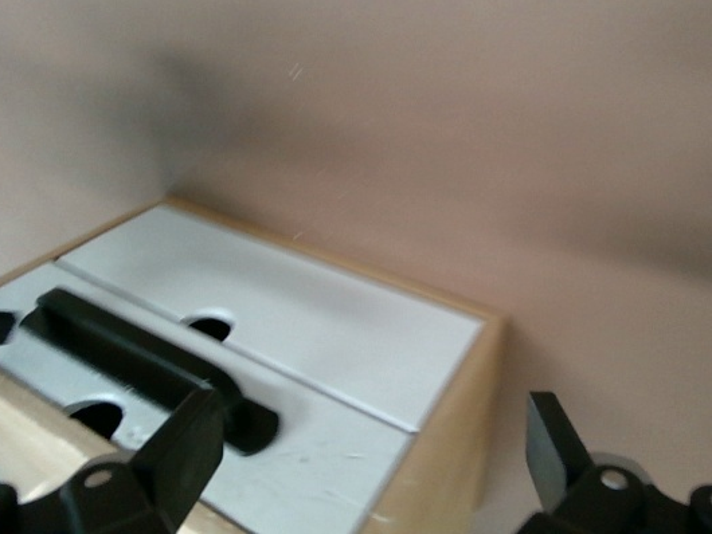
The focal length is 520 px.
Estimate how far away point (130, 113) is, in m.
0.439
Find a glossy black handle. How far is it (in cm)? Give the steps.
Location: (86, 332)
Edge pixels: (141, 392), (168, 344)
Size in the image = √((168 − 141)² + (392 − 344)²) = 55 px
Actual size ≈ 3.0 cm
Distance from the camera = focal length × actual size / size in the image = 520 × 3.0 / 55 = 28.4 cm
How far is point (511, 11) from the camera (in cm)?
25.1
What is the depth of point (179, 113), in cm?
40.8
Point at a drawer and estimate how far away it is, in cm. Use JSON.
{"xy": [376, 346], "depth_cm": 31.5}
